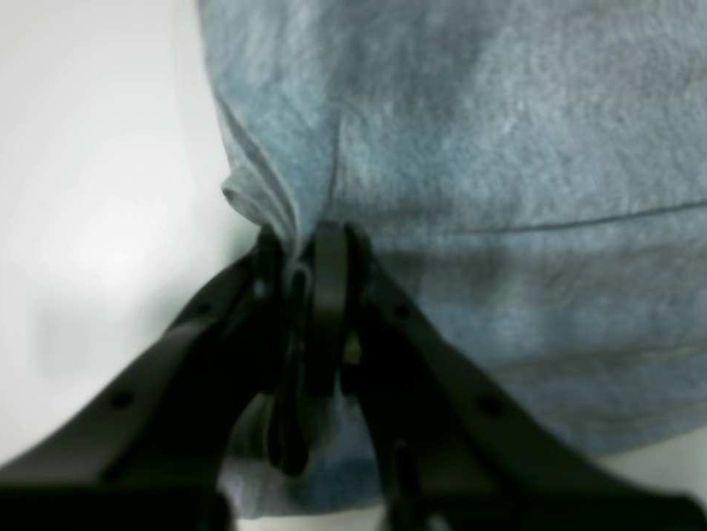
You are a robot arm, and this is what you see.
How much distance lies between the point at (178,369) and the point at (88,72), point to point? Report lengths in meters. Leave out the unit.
0.107
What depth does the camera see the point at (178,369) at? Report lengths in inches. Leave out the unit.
2.6
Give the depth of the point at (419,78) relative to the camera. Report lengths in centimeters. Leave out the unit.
13.2
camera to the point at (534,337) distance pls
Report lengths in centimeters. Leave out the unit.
15.1
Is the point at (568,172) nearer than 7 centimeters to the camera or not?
no
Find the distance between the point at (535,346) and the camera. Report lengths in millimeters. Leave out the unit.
152
